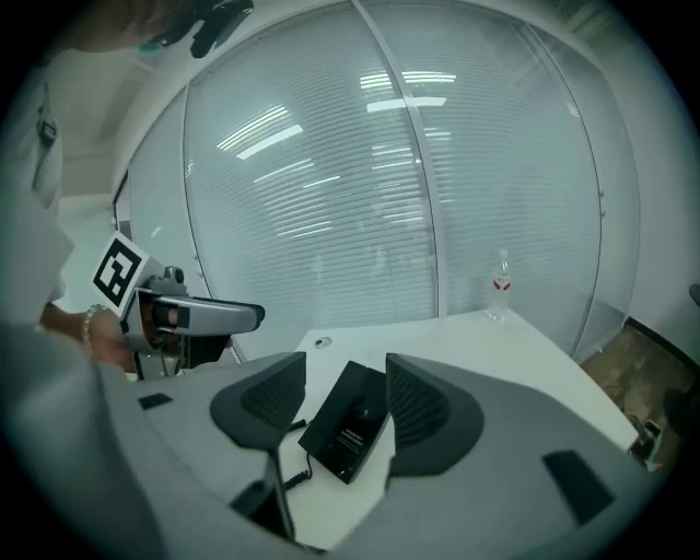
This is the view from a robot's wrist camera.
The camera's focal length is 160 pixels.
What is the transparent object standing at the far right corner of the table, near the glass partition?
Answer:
It is a clear plastic bottle with a red and white label.
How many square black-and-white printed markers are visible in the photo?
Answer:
There is one square black-and-white printed marker visible.
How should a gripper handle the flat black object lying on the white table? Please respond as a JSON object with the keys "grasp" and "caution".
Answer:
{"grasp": "Close the jaws gently on two opposite edges of the object.", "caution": "Avoid scratching the glossy surface, and take care not to snag or pull the black cord beside it."}
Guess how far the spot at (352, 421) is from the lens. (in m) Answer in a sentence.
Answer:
The camera is 0.230 m from the spot at (352, 421).
